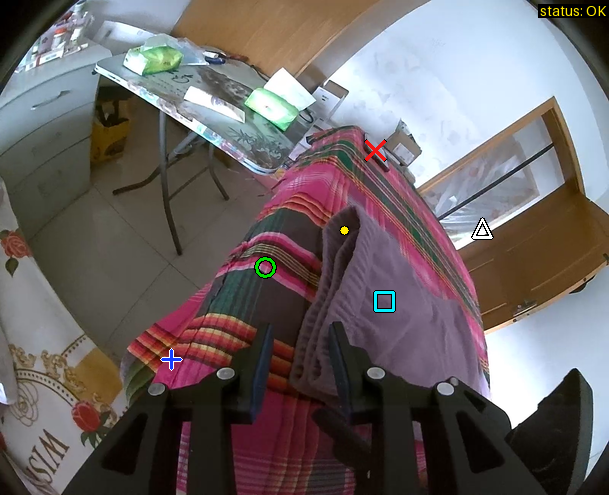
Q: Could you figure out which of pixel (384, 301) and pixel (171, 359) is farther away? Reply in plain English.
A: The farther one is pixel (384, 301).
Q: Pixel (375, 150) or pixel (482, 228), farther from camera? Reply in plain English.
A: I think pixel (482, 228).
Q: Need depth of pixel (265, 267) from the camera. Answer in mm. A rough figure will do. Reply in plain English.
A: Roughly 151 mm from the viewpoint.
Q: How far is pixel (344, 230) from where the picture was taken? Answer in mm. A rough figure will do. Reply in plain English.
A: Somewhere near 186 mm.
